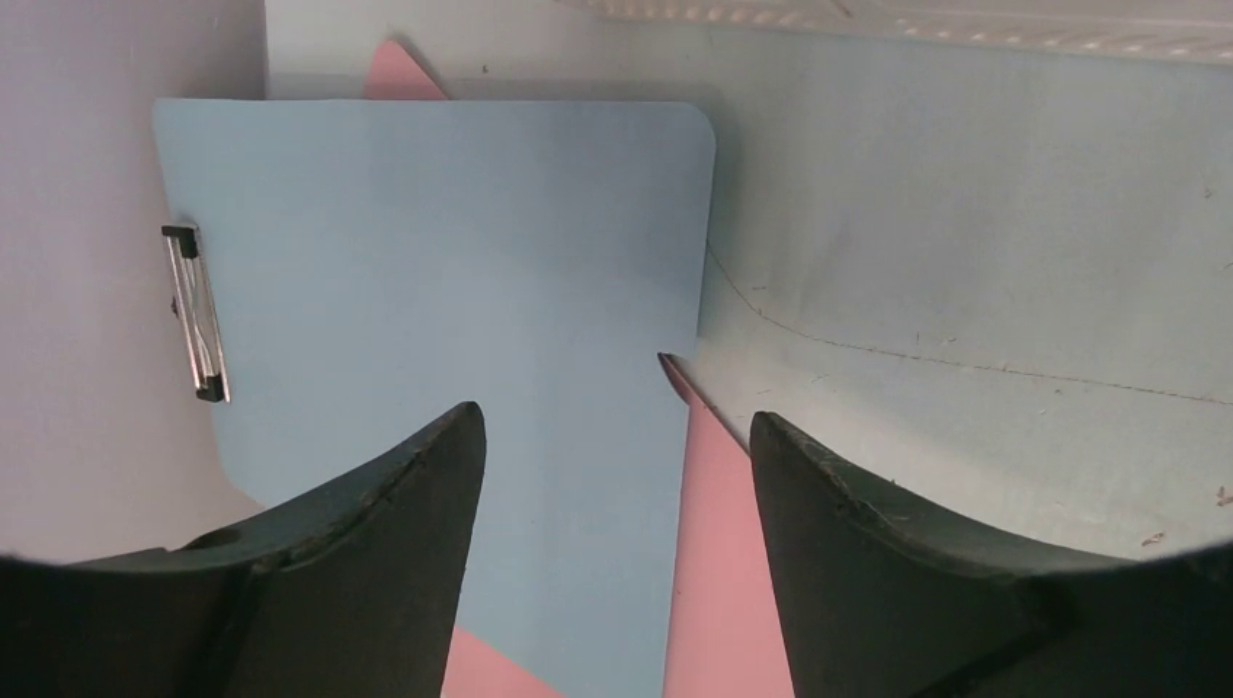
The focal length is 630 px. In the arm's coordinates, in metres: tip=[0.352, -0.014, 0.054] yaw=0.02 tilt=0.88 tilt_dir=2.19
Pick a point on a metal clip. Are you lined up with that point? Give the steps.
Metal clip: pixel (194, 301)
Where the gripper would land, going straight down: (696, 388)
Gap right in the image ≈ -0.291 m
Gap up in the image ≈ 0.010 m
Image right, in the arm's axes = (cos(yaw), sin(yaw)) = (cos(0.02), sin(0.02)) = (1.000, 0.020)
Image up, in the arm's axes = (-sin(yaw), cos(yaw)) = (-0.020, 1.000)
Move = gap right * image right + gap up * image up = -0.291 * (1.000, 0.020) + 0.010 * (-0.020, 1.000) = (-0.291, 0.004) m
Target = tip + move = (0.352, -0.014) + (-0.291, 0.004) = (0.061, -0.010) m
Distance to move = sqrt((-0.291)^2 + 0.004^2) = 0.291 m
Lined up (within 0.02 m)? 0.291 >= 0.02, so no
